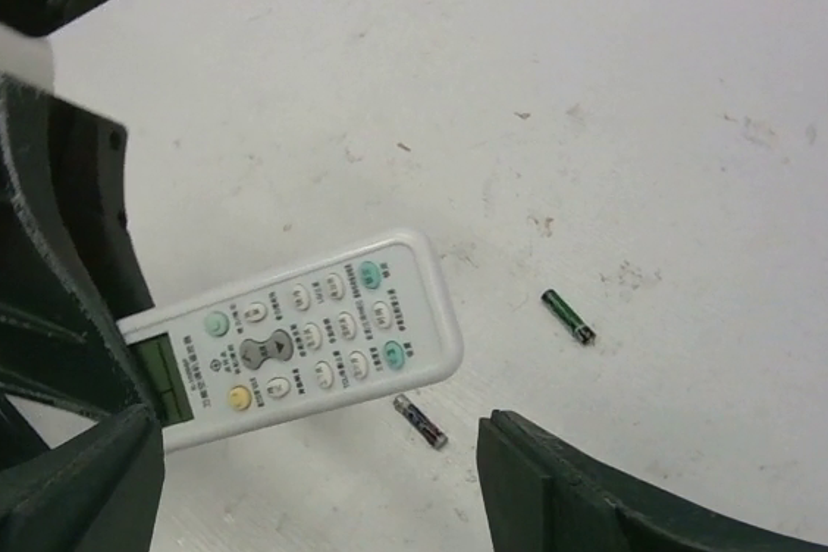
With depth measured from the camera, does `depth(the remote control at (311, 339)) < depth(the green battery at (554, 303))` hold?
yes
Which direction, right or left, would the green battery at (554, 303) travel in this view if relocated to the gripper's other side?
left
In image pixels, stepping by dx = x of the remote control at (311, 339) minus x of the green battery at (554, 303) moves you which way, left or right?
left
